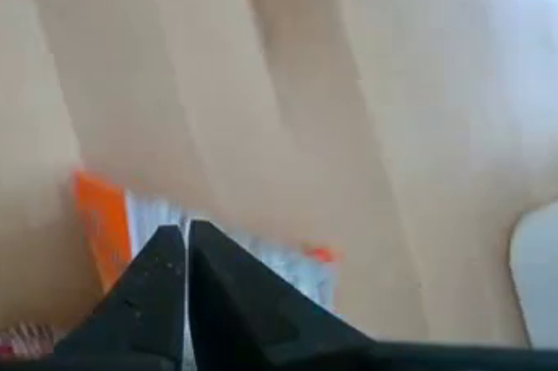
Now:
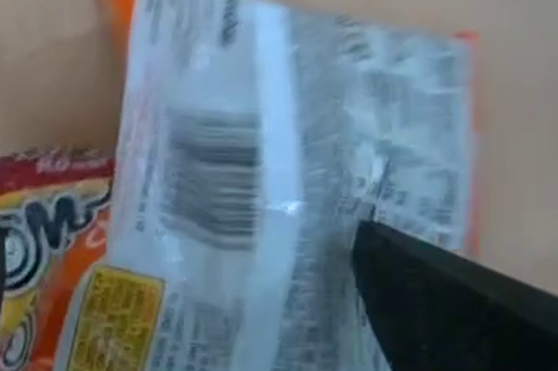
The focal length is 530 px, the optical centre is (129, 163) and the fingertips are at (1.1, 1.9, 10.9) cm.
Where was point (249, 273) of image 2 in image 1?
out of view
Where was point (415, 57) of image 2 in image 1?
[301, 266]
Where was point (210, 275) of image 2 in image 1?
out of view
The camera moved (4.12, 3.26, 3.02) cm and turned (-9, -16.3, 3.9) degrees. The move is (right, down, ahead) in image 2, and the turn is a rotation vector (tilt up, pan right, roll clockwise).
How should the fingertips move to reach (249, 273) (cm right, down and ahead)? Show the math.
Match in image 1: out of view, so can't triangulate
Estimated depth: about 10.4 cm
Right of the camera = (x - centre x) * depth / focal length = (249 - 129) * 10.4 / 530 = 2.4 cm
Down from the camera = (y - centre y) * depth / focal length = (273 - 163) * 10.4 / 530 = 2.2 cm
Offset = (right, down, depth) - fingertips = (2.4, 2.2, 10.4) - (1.1, 1.9, 10.9) = (1.3, 0.3, -0.5) cm
Between the fingers? yes
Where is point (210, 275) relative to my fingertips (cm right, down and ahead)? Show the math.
Match in image 1: out of view, so can't triangulate
Estimated depth: about 10.4 cm
Right of the camera = (x - centre x) * depth / focal length = (210 - 129) * 10.4 / 530 = 1.6 cm
Down from the camera = (y - centre y) * depth / focal length = (275 - 163) * 10.4 / 530 = 2.2 cm
Offset = (right, down, depth) - fingertips = (1.6, 2.2, 10.4) - (1.1, 1.9, 10.9) = (0.5, 0.3, -0.5) cm
Between the fingers? yes
